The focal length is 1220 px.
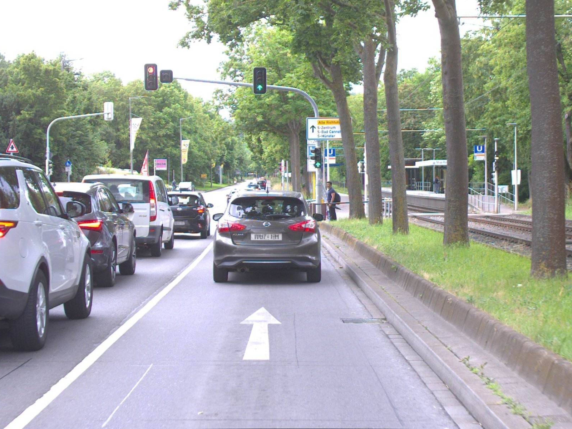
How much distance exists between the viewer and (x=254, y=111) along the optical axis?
73.9 metres

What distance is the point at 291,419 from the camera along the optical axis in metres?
8.20

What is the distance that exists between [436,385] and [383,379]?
0.43m

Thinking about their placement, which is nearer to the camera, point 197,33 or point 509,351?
point 509,351

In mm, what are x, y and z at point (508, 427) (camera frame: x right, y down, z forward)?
(1318, 1251, 7246)

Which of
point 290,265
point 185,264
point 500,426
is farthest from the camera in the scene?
point 185,264

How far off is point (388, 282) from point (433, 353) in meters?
7.50

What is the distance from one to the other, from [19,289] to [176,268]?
1320 centimetres

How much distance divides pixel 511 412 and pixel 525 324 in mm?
2532

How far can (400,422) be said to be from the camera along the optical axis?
26.5 ft

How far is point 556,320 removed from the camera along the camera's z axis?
9709 mm

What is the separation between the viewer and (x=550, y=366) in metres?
8.34

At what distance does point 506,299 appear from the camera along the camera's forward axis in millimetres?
12165

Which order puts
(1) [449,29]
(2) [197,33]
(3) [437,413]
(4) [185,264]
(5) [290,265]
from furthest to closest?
(2) [197,33], (4) [185,264], (1) [449,29], (5) [290,265], (3) [437,413]

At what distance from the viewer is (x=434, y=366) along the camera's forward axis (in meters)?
10.7

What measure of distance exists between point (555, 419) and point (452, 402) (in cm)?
161

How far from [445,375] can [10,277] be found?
3.86 meters

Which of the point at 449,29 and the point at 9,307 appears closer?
the point at 9,307

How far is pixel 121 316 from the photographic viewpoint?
48.0 ft

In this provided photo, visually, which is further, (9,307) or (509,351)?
(9,307)

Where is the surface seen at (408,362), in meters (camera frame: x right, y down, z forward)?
(1.09, 1.31, 10.91)

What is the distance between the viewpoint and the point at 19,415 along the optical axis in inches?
330

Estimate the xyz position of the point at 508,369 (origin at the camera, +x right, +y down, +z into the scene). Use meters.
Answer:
(1.71, 1.18, 9.40)
